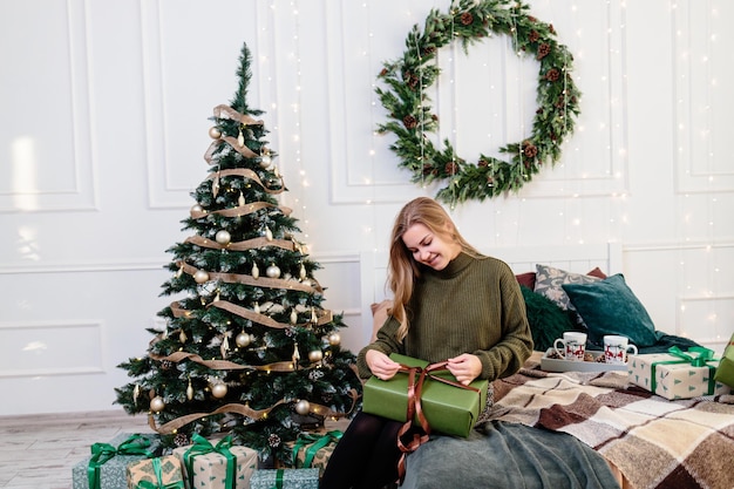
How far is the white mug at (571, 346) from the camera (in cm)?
261.3
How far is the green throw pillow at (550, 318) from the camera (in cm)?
288.1
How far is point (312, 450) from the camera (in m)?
2.338
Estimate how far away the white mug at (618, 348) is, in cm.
259.2
